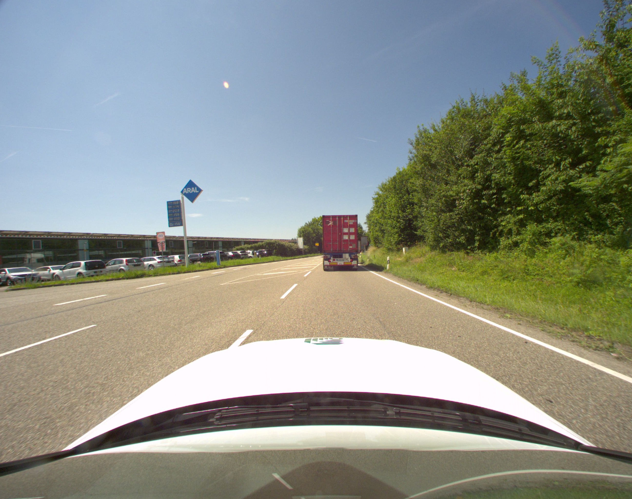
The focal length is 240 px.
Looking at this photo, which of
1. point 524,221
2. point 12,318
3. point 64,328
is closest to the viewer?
point 64,328

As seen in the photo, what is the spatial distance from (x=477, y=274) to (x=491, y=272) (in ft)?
1.81

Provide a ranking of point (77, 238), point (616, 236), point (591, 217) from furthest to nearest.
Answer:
point (77, 238)
point (591, 217)
point (616, 236)

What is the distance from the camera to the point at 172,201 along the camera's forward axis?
21098 mm

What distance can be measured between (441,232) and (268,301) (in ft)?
39.9

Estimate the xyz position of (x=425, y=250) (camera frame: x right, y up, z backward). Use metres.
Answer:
(8.28, -0.16, -18.57)

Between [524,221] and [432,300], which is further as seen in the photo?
[524,221]

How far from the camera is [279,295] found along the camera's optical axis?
314 inches

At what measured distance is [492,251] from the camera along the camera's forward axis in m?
11.7

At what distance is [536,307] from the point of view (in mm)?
4889

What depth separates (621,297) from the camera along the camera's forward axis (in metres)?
5.33

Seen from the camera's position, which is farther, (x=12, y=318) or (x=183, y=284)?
(x=183, y=284)

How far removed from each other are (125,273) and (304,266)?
1314 cm

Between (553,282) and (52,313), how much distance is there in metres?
14.4

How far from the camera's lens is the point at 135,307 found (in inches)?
265

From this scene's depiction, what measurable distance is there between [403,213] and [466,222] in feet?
29.0

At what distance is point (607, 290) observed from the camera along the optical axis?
5667 millimetres

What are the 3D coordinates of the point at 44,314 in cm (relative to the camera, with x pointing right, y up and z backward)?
(-740, -177, -634)

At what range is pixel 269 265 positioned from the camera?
2531 centimetres

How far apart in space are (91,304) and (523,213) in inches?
631

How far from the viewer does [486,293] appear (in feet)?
22.7

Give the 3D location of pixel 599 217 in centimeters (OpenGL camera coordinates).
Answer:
(898, 98, -760)

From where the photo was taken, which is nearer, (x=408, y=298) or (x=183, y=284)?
(x=408, y=298)
